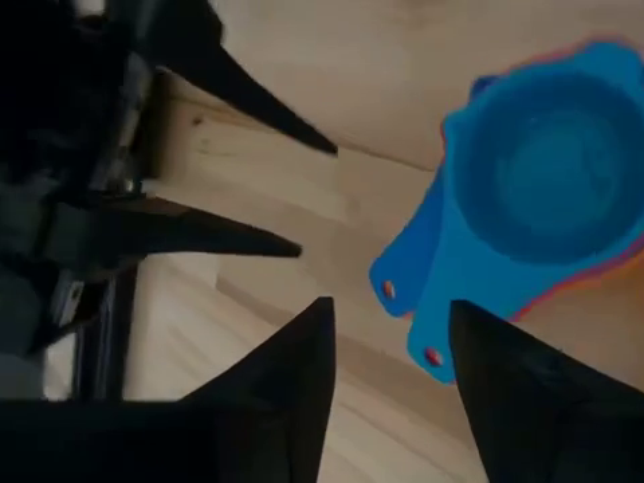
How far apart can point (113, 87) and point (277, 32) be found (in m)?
0.173

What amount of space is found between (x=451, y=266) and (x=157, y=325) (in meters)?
0.330

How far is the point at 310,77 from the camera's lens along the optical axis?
285mm

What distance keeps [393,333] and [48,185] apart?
0.182 metres

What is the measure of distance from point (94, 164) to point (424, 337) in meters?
0.142

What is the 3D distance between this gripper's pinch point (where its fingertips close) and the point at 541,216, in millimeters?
83

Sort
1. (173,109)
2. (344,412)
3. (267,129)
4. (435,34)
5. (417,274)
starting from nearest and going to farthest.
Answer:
(417,274), (435,34), (344,412), (267,129), (173,109)

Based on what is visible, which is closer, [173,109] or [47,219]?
[47,219]

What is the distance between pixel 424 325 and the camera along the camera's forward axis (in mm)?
173

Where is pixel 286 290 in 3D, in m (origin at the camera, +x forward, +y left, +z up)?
(0.308, 0.024, -0.034)

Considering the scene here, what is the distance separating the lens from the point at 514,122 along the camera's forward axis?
15.5cm

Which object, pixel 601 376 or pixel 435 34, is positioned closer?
pixel 601 376

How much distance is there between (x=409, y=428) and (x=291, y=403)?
0.709 feet

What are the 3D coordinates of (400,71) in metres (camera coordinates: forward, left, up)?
(0.243, -0.045, 0.096)

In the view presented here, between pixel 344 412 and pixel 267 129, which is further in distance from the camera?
pixel 267 129

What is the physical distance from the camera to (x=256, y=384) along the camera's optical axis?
0.207 feet

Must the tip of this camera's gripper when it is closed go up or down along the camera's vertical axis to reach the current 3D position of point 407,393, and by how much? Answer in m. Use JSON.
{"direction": "down", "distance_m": 0.069}

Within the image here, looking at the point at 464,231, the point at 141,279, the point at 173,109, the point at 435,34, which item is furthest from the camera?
the point at 141,279

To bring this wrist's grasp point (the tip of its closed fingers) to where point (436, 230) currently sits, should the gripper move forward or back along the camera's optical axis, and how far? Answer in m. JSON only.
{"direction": "forward", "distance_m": 0.062}

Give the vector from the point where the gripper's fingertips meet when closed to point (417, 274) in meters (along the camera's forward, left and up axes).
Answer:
(0.072, -0.020, 0.006)

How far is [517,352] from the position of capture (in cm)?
7.2

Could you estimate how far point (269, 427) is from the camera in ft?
0.163

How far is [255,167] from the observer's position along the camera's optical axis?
12.65 inches

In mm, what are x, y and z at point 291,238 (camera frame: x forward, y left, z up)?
(302, 20, 2)

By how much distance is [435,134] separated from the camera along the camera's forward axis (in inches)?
9.12

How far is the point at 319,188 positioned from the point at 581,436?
0.793ft

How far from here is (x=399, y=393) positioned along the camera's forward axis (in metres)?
0.253
